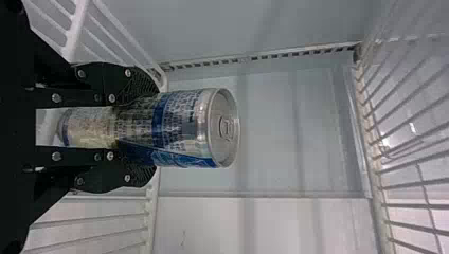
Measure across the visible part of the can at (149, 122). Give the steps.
Real size ≈ 4.4 cm
Edges: (149, 97), (149, 163)
Size in pixels = 163 - 97 = 66 px
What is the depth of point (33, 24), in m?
0.170
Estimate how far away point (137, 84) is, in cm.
15.9
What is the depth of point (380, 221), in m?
0.241
